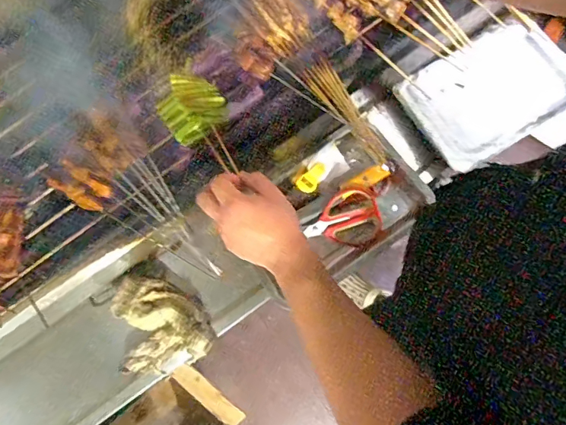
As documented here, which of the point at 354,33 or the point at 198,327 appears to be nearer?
the point at 354,33

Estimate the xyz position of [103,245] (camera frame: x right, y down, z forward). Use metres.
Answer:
(-0.248, 0.045, 0.612)

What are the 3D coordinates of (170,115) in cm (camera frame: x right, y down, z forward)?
(-15.0, -13.0, 58.4)

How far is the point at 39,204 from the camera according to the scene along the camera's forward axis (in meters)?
0.577

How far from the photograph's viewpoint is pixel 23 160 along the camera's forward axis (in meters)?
0.585

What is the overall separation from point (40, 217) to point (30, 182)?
0.049 meters

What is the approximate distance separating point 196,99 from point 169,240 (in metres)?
0.188

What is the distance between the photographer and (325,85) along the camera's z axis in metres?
0.610

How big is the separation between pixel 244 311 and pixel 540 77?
676 millimetres

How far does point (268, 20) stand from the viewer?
609mm

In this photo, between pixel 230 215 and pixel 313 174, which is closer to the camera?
pixel 230 215

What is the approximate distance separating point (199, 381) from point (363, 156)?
22.12 inches

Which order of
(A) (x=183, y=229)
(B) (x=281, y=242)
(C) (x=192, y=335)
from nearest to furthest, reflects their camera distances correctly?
(B) (x=281, y=242), (A) (x=183, y=229), (C) (x=192, y=335)

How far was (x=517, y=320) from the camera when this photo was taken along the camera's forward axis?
1.892 feet

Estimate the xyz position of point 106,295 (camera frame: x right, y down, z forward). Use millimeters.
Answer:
(-299, 139, 754)

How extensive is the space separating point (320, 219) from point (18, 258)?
1.486 feet

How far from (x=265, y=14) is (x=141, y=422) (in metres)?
0.986

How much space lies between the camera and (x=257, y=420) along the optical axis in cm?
160.6

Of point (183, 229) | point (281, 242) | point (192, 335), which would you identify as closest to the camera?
point (281, 242)

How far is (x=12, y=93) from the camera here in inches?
23.54

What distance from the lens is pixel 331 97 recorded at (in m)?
0.615

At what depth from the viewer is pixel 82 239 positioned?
596mm

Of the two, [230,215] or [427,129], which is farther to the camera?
[427,129]
